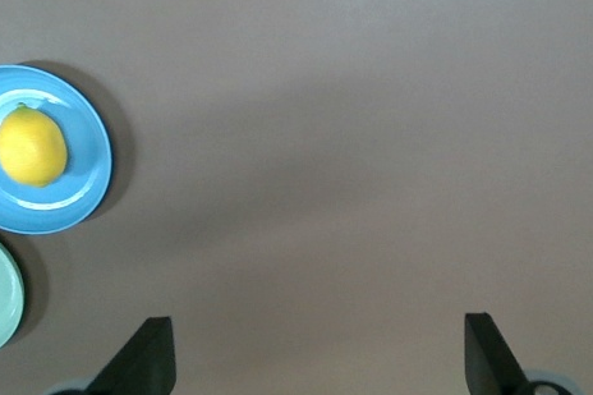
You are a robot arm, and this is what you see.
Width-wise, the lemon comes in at 7.8 centimeters.
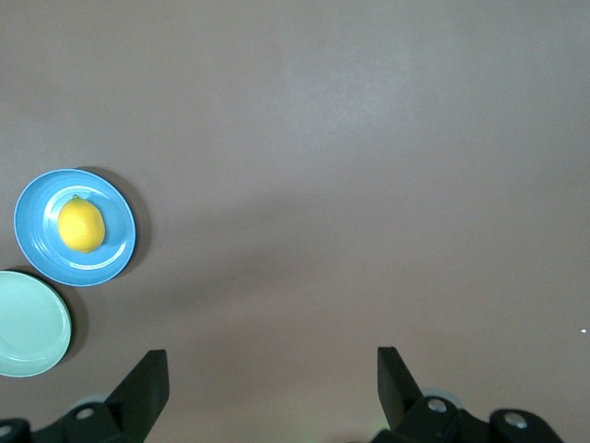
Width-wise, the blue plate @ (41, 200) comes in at 19.8 centimeters.
